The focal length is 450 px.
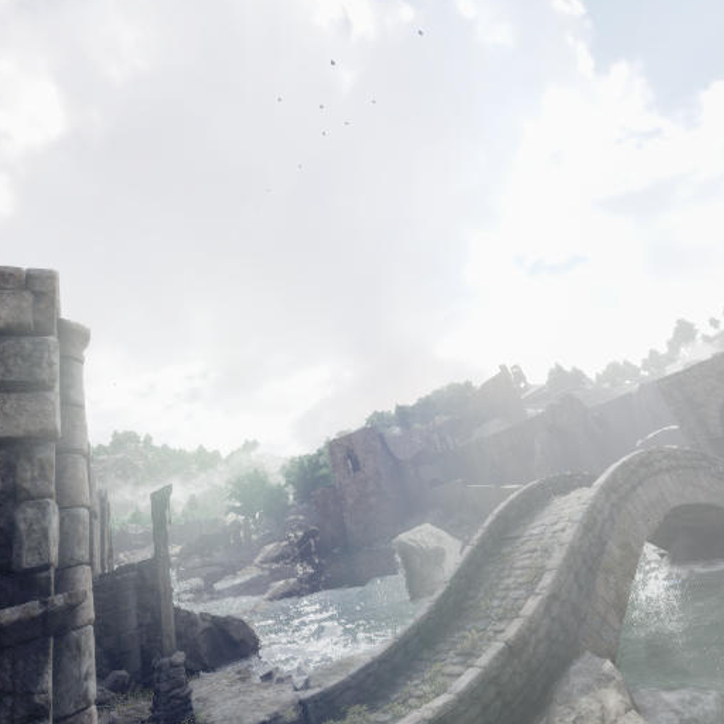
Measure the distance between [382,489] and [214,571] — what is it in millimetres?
34090

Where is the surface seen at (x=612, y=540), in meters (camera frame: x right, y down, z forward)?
(6.12, 4.32, 11.32)

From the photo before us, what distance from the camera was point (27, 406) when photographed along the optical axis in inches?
197

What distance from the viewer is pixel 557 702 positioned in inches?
317

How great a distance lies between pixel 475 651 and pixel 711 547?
35.3ft

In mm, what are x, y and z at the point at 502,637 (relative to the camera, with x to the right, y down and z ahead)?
(2746, 5319, 9186)

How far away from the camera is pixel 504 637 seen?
9.15 m

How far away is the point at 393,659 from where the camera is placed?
1157 centimetres

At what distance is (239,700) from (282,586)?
120 feet

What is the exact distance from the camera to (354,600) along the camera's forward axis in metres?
33.6

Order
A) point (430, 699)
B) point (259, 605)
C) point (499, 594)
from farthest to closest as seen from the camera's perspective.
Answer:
point (259, 605)
point (499, 594)
point (430, 699)

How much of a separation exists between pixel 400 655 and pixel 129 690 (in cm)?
719

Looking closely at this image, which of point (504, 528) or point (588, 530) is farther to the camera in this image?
point (504, 528)

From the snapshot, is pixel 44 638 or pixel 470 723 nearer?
pixel 44 638

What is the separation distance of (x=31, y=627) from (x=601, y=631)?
10.5 m

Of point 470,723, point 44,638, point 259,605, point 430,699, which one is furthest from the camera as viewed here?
point 259,605

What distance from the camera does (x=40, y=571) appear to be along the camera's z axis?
4.57m

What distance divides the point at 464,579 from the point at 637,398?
38064 mm

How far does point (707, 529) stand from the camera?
1568 cm

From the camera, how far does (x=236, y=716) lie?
10.9 metres

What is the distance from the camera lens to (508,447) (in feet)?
154

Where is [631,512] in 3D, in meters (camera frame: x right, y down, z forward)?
(7.01, 3.88, 12.02)
